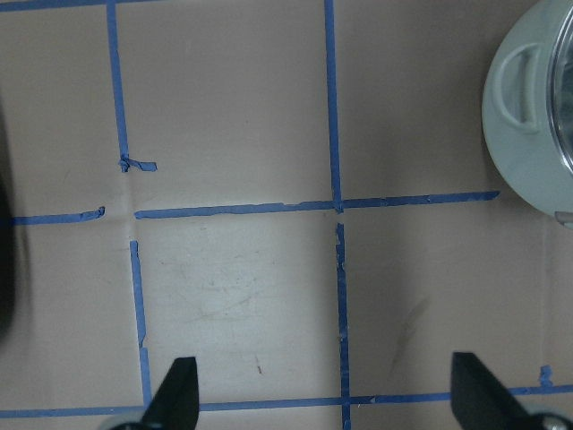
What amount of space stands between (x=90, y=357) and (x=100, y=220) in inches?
6.62

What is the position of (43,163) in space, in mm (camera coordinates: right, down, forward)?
(-284, -58, 475)

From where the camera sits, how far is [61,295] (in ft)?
1.613

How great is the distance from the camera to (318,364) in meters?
0.497

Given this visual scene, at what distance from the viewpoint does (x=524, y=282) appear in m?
0.482

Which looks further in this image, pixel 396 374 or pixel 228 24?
pixel 396 374

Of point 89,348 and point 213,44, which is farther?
point 89,348

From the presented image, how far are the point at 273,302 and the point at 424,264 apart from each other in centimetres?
18.2

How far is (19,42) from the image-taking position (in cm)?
46.1

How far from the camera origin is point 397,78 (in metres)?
0.461

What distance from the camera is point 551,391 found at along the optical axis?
1.628 feet

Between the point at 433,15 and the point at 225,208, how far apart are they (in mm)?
314

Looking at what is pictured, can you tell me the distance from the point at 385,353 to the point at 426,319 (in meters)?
0.063

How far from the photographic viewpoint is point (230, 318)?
0.492 m

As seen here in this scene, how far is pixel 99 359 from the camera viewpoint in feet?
1.639

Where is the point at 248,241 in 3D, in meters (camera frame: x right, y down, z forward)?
(-0.049, 0.032, 0.482)

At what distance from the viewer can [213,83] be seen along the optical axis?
0.462 metres

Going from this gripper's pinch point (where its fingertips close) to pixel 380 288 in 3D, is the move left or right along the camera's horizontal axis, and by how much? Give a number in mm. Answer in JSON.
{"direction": "right", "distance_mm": 94}

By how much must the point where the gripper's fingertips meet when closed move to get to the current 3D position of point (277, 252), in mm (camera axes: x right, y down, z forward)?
(-27, -14, 323)

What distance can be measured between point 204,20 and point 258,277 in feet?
0.966

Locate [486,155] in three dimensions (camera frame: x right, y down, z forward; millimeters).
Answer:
(222, -67, 468)

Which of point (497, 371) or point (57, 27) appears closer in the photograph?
point (57, 27)

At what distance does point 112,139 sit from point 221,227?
15.9cm

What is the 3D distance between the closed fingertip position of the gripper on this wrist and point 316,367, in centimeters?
36.0

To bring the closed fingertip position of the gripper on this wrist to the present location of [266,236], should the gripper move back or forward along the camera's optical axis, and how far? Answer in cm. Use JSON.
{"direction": "forward", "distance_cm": 32.1}
